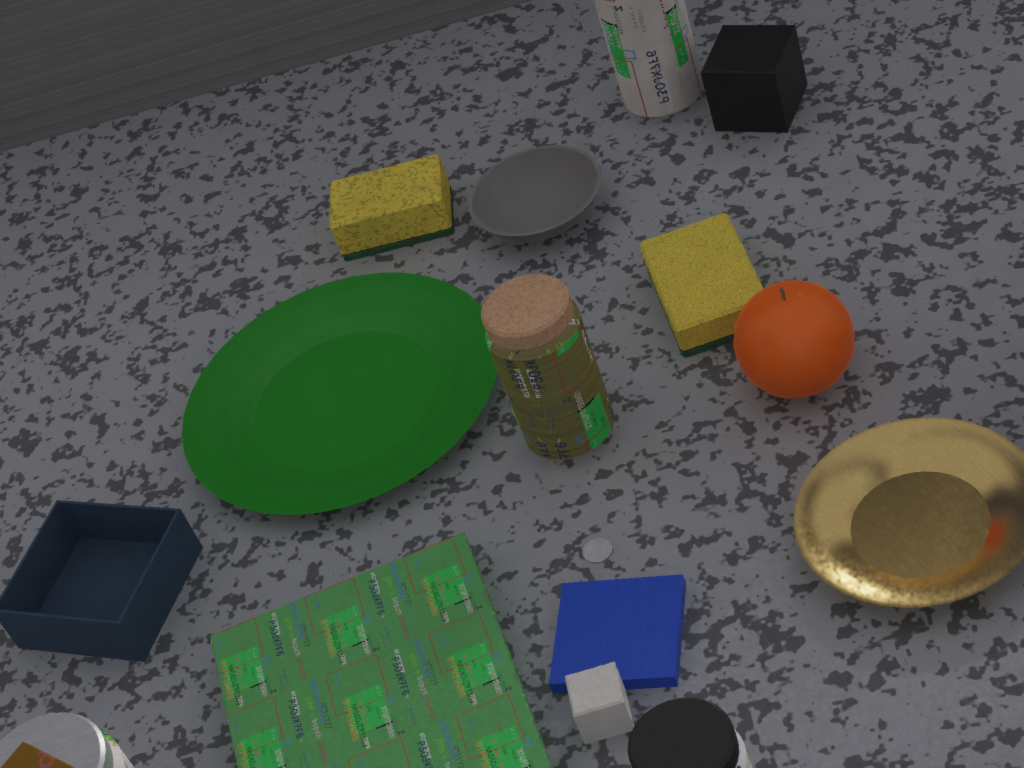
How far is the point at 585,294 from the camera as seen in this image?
141.1 cm

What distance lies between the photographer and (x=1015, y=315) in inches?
50.40

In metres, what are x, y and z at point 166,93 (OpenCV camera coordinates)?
(-0.307, -0.258, 1.736)

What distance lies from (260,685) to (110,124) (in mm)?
716

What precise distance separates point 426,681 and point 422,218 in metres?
0.441

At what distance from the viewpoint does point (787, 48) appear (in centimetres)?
146.0

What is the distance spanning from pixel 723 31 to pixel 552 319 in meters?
0.381

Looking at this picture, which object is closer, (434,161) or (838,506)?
(838,506)

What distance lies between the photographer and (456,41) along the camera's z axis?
1.689m

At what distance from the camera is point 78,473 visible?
4.672ft

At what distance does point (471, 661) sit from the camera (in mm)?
1170

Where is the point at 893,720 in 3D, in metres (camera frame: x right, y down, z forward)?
(0.213, 0.188, 1.088)

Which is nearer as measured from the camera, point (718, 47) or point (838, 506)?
point (838, 506)

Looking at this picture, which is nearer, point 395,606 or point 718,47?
point 395,606

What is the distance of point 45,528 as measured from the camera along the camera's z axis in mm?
1333

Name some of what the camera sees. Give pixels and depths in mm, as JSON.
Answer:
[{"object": "cube", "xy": [754, 78], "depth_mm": 1449}, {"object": "coin", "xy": [597, 550], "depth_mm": 1233}]

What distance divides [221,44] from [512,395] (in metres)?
0.593

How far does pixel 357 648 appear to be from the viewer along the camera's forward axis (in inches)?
47.31
